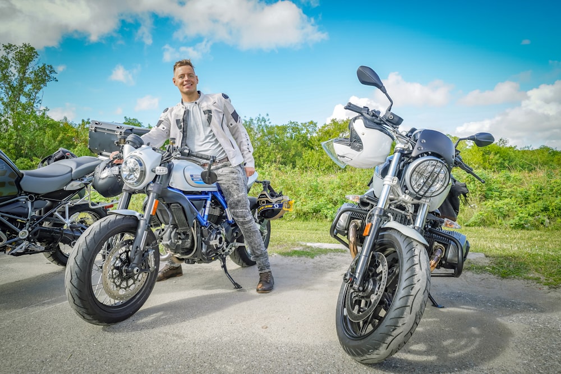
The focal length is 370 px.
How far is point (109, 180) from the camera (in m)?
3.28
